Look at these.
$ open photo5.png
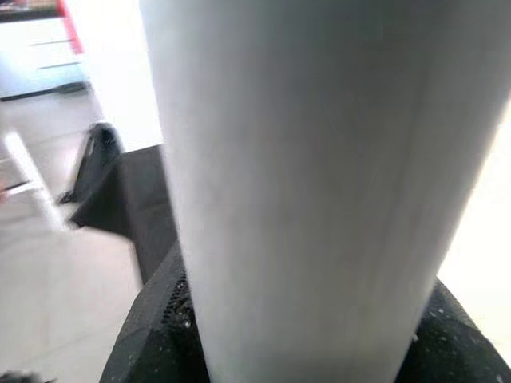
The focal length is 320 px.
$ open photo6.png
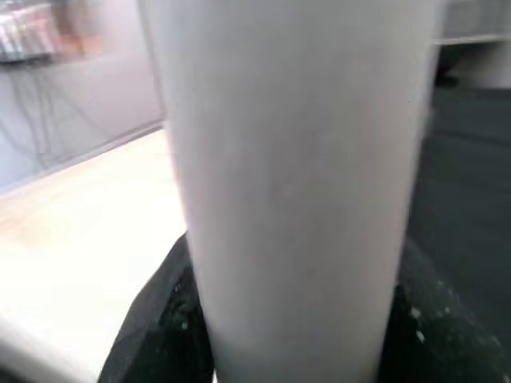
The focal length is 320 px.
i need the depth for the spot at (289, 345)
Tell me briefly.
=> Close to 5.4 cm.
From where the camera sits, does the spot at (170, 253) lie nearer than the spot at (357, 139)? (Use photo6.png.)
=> No
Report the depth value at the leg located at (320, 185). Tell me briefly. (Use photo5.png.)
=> Around 4.6 cm.
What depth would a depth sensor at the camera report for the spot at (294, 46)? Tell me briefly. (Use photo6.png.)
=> Roughly 4.0 cm from the viewpoint.
